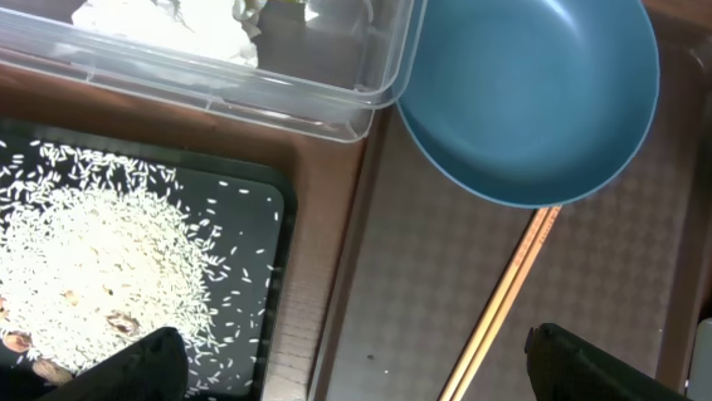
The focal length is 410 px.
[request] does the camera sit more than 200 mm from point <399, 368>
[reply] Yes.
[request] How far off is the black tub at <250, 182> from whoever took this picture? Tell me briefly.
[reply] I'd say 306 mm.
[request] What is the direct line distance between point <204, 358> and the black tub at <250, 182>? Tell me briefly.
[reply] Just about 133 mm.
[request] how far is point <559, 294> from point <493, 293> in real life
Tell me briefly.
[reply] Roughly 58 mm in a straight line.
[request] Determine whether point <291, 150> is positioned at a distance of less than 100 mm from the camera.
[reply] No.
[request] What's the depth to point <139, 14>? Tell me briefly.
[reply] I'd say 270 mm.
[request] What is the depth value of point <204, 358>? Tell me briefly.
[reply] Estimated at 295 mm.
[request] From the camera, how far is point <493, 293>? Tell me briefly.
[reply] Roughly 326 mm from the viewpoint.
